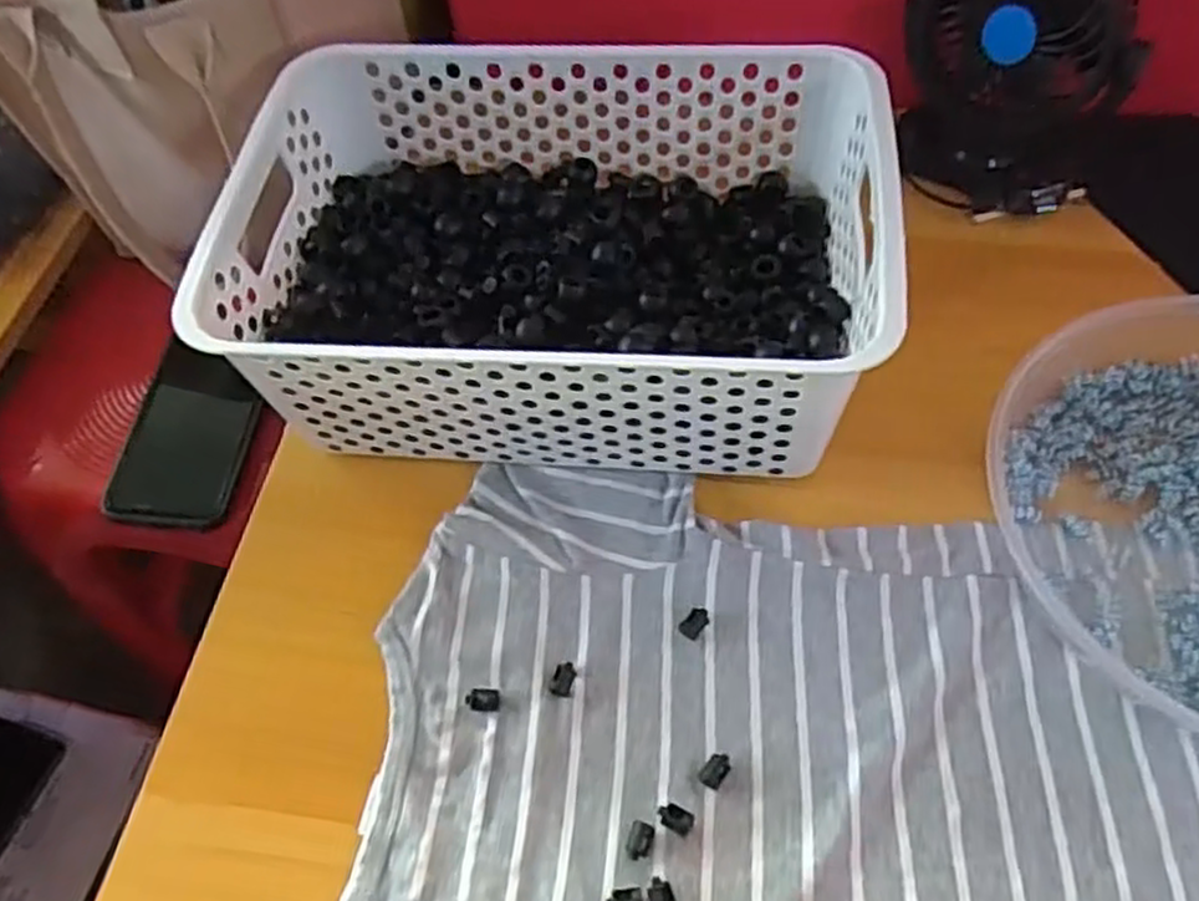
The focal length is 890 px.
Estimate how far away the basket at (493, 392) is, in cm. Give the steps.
Endpoints: (178, 282), (908, 278)
Actual span ~ 37.5 cm
Apparent span = sqrt((908 - 178)**2 + (282 - 278)**2) = 730 px
Depth = focal length * actual span / apparent span = 890 * 37.5 / 730 = 45.7 cm
